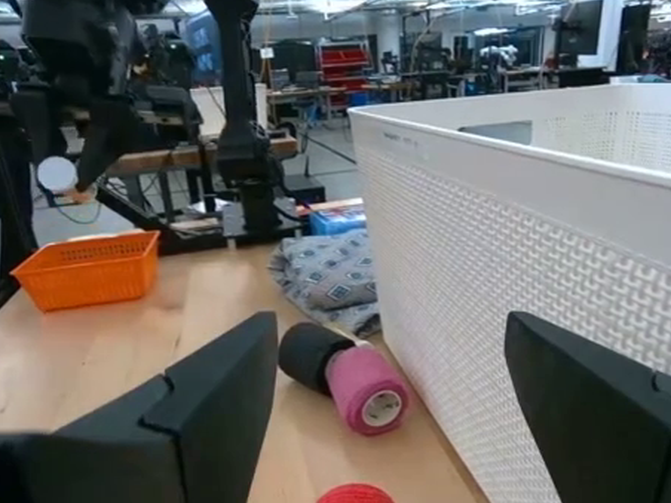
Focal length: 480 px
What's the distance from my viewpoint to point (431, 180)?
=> 261mm
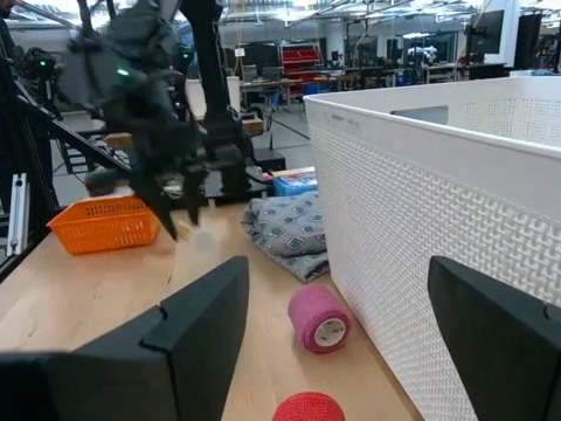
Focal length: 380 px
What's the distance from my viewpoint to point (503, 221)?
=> 141mm
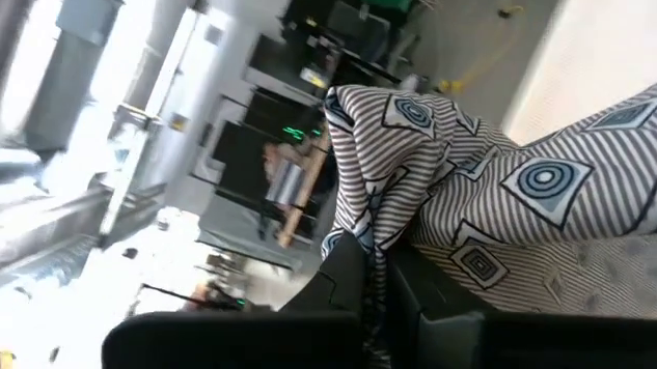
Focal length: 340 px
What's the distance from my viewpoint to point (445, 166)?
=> 99mm
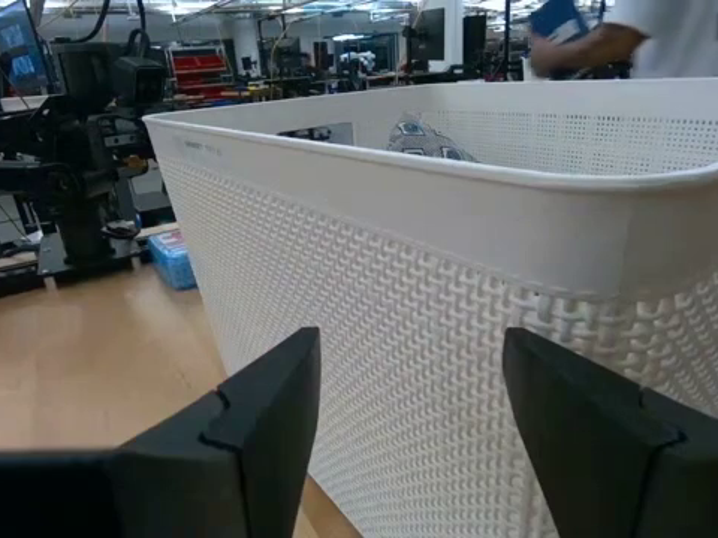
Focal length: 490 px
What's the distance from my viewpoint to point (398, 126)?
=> 435mm
